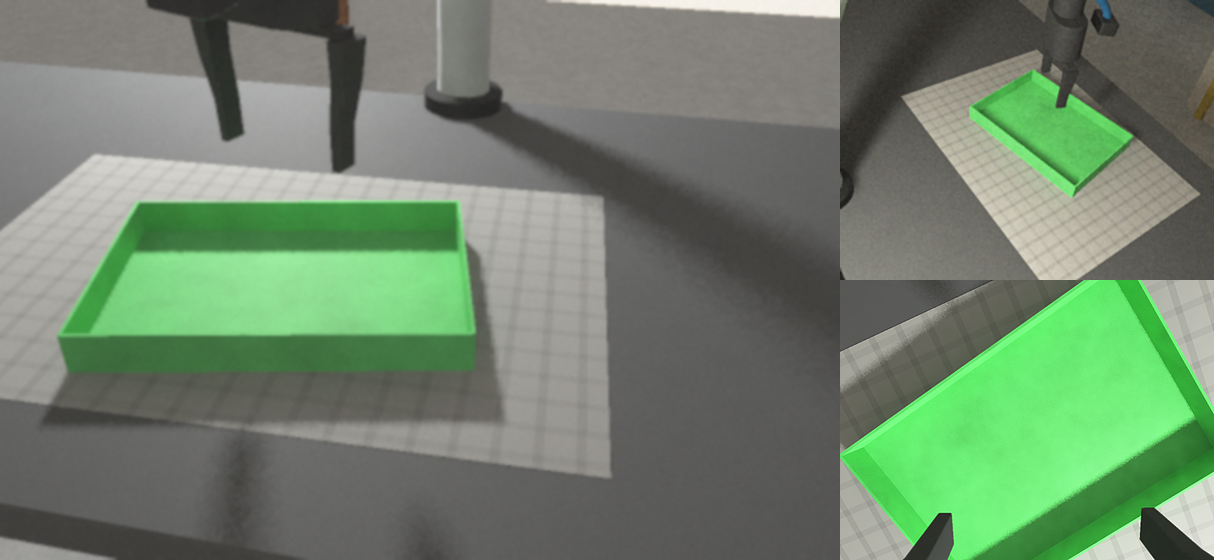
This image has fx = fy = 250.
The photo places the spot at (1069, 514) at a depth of 0.24 m.
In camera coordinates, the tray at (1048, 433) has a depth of 0.23 m.
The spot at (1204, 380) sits 0.22 m from the camera.
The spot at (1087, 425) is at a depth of 0.22 m.
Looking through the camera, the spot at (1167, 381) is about 0.22 m away.
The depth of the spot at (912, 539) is 0.21 m.
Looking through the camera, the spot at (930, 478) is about 0.23 m away.
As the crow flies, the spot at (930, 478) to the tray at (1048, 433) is 0.12 m.
